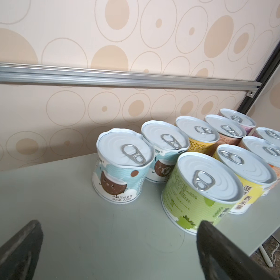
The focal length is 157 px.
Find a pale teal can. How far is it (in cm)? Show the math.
Pixel: (120, 169)
Edges: (97, 163), (148, 169)
Apparent size = √((148 − 97)² + (169 − 163)²) = 51 px
True size ≈ 6.1 cm
Distance = focal length × true size ÷ apparent size = 157 × 6.1 ÷ 51 = 18.8 cm
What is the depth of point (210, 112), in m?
0.68
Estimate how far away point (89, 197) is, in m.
0.20
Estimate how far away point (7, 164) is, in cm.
46.6
